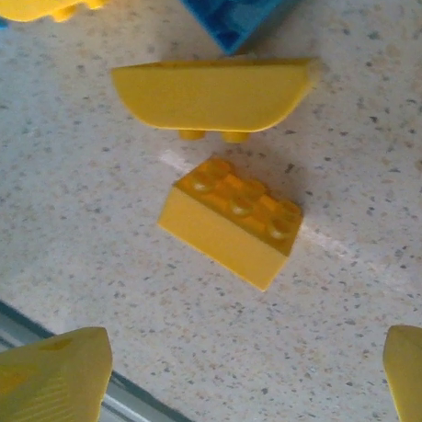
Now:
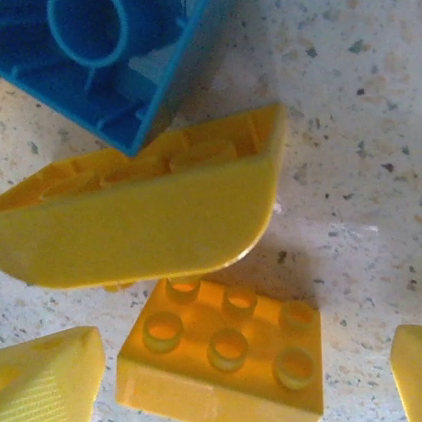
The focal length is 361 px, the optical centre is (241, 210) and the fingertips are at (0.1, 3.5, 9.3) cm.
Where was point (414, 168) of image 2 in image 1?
[389, 124]
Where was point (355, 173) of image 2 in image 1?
[352, 118]
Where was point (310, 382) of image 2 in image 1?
[287, 236]
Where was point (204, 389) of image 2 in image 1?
[219, 220]
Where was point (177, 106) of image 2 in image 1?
[257, 41]
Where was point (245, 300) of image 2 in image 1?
[256, 191]
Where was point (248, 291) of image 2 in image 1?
[259, 187]
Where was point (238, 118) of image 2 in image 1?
[291, 59]
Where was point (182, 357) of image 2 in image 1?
[210, 200]
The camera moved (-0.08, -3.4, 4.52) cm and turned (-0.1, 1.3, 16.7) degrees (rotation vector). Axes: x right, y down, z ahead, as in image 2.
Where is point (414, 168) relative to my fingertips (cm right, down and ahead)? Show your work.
In image 1: (389, 124)
Lens distortion: small
With the camera's turn undone = (389, 124) rotated by (0.1, -1.3, -16.7) degrees = (349, 87)
Shift in y = 87 - 168 = -81 px
Pixels from centre = 87 - 210 = -123 px
Depth = (focal length * move down - pixels from centre * move ahead) / shift = (361 * (-3.4) - (-123) * 4.52) / (-81) = (-1227.4 - (-555.96)) / (-81) = -671.44 / (-81) = 8.3 cm
Right of the camera = (x - centre x) * depth / focal length = (414 - 241) * 8.3 / 361 = 4.0 cm
Down from the camera = (y - centre y) * depth / focal length = (168 - 210) * 8.3 / 361 = -1.0 cm
Offset = (right, down, depth) - fingertips = (4.0, -1.0, 8.3) - (0.1, 3.5, 9.3) = (3.9, -4.5, -1.0) cm
Is that point where the fingertips would close? no
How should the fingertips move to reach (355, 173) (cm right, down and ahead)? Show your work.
In image 1: (352, 118)
Lens distortion: small
With the camera's turn undone = (352, 118) rotated by (0.1, -1.3, -16.7) degrees = (312, 91)
Shift in y = 91 - 173 = -82 px
Pixels from centre = 91 - 210 = -119 px
Depth = (focal length * move down - pixels from centre * move ahead) / shift = (361 * (-3.4) - (-119) * 4.52) / (-82) = (-1227.4 - (-537.88)) / (-82) = -689.52 / (-82) = 8.4 cm
Right of the camera = (x - centre x) * depth / focal length = (355 - 241) * 8.4 / 361 = 2.7 cm
Down from the camera = (y - centre y) * depth / focal length = (173 - 210) * 8.4 / 361 = -0.9 cm
Offset = (right, down, depth) - fingertips = (2.7, -0.9, 8.4) - (0.1, 3.5, 9.3) = (2.6, -4.4, -0.9) cm
Is that point where the fingertips would close? no
